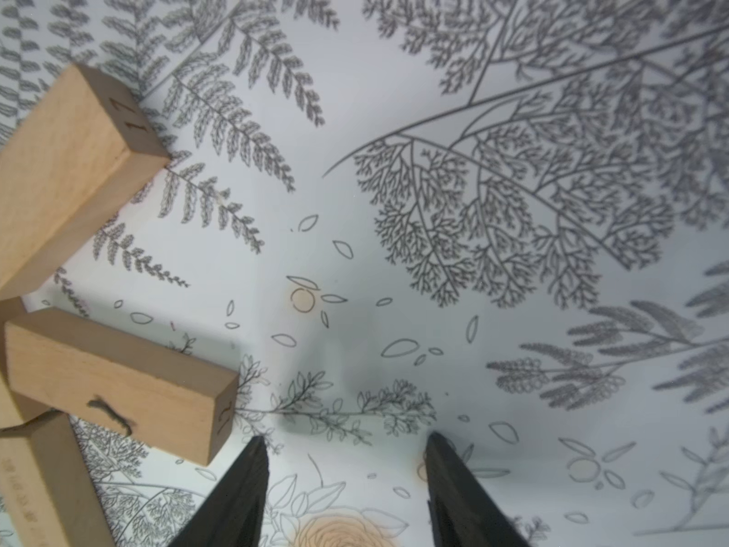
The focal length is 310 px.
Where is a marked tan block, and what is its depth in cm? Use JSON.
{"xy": [77, 362], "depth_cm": 9.7}
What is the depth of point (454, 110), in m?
0.08
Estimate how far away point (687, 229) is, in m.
0.07
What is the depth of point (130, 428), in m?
0.10
